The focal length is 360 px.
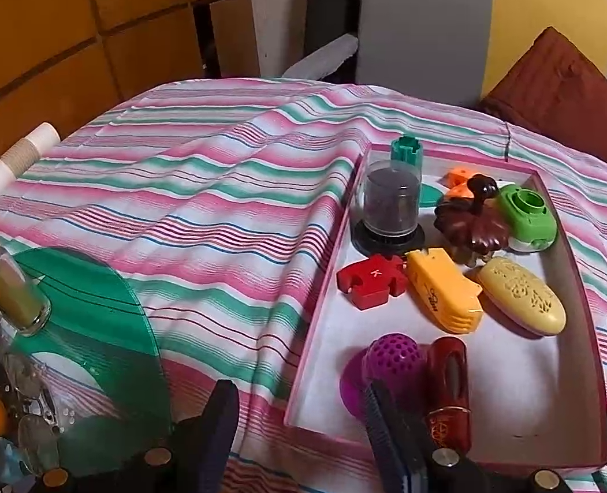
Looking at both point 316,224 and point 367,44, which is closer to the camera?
point 316,224

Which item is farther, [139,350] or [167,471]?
[139,350]

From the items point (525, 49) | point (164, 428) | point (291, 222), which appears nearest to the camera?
point (164, 428)

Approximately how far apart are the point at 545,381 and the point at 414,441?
0.17m

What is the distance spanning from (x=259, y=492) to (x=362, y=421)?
7.3cm

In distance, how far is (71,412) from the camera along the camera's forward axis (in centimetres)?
19.7

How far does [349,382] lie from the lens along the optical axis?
199mm

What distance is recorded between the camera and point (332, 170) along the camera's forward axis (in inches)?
13.36

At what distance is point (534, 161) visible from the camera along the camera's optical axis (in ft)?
1.20

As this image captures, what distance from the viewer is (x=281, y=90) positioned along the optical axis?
56.4cm

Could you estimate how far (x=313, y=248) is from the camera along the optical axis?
26.5 centimetres

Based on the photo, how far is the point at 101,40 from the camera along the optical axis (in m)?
0.66

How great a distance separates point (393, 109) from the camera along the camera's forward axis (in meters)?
0.47

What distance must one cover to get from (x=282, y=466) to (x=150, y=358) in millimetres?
119

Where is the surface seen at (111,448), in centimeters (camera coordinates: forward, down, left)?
(17.9, 12.8, 12.7)

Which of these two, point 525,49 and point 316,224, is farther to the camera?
point 525,49

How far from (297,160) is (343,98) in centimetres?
18.0

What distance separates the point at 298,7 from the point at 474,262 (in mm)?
1342

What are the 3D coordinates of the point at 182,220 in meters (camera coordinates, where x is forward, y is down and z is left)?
(0.329, -0.027, 0.116)

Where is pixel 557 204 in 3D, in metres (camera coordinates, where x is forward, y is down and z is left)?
(0.316, -0.056, -0.277)

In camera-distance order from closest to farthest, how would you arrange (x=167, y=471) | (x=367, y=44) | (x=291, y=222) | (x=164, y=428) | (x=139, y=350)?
(x=167, y=471)
(x=164, y=428)
(x=139, y=350)
(x=291, y=222)
(x=367, y=44)

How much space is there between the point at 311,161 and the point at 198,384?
26.9 cm

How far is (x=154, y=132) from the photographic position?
0.50 metres
